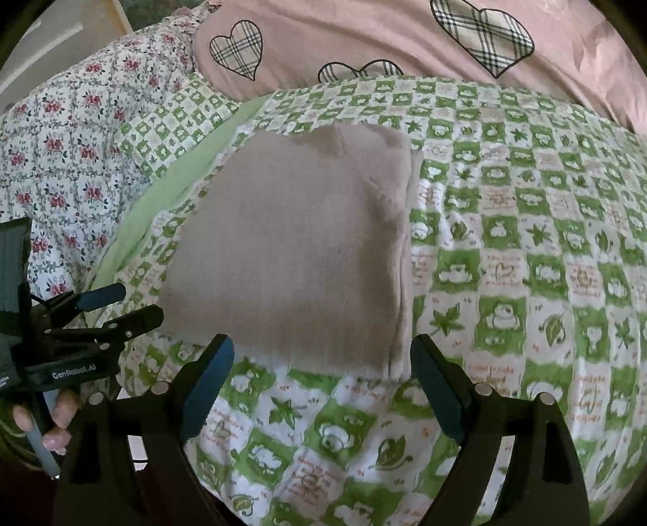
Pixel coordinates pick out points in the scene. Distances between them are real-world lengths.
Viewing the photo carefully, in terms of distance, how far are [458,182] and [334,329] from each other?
0.223m

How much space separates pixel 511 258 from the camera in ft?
0.543

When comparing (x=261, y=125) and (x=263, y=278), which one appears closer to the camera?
(x=263, y=278)

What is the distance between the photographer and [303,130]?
41.2cm

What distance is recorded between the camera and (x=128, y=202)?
51.6 cm

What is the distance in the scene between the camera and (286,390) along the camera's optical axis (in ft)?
0.552

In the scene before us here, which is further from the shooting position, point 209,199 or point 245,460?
point 209,199

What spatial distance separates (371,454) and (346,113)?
18.44 inches

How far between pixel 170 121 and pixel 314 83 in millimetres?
413

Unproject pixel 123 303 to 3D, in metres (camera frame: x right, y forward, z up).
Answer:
(-0.301, 0.291, -0.058)

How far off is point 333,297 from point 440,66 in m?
0.512

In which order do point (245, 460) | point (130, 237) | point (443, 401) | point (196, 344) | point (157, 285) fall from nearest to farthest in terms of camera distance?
point (443, 401) → point (245, 460) → point (196, 344) → point (157, 285) → point (130, 237)

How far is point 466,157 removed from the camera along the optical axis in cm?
26.9

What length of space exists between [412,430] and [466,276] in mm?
122

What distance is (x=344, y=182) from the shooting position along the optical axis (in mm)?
207

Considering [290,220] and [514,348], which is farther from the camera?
[290,220]

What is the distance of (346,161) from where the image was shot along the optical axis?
0.736 feet

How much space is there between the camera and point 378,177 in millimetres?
199

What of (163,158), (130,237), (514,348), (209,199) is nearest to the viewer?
(514,348)

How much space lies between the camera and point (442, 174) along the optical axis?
26.6cm

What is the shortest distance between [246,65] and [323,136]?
1.654 ft

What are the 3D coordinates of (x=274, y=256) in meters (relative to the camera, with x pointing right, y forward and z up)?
(-0.037, 0.189, 0.005)

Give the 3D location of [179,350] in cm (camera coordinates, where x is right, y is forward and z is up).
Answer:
(-14.2, 21.0, -8.5)
